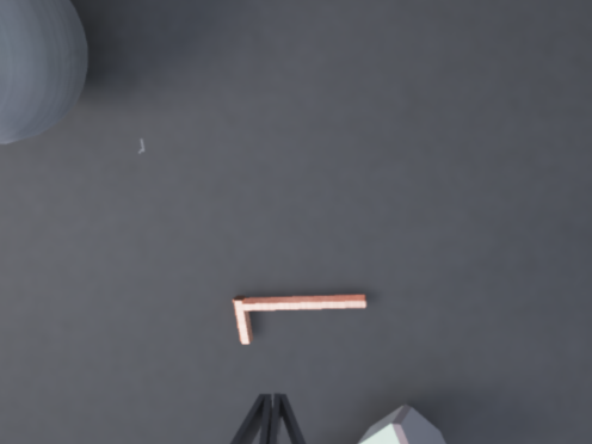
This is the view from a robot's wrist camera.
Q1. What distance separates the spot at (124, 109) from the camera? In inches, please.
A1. It's roughly 5.2in from the lens.

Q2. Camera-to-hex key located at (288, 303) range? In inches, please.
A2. The depth is 5.7in.

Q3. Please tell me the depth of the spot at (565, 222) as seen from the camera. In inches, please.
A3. I'd say 5.0in.

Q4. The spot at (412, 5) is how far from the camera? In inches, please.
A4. I'd estimate 4.4in.

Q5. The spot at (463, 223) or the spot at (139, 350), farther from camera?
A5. That would be the spot at (139, 350).

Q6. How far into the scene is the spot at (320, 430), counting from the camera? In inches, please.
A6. It's about 6.7in away.

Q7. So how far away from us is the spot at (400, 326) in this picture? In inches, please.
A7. I'd estimate 5.8in.

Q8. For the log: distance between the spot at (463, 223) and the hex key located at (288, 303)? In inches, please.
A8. About 2.4in apart.

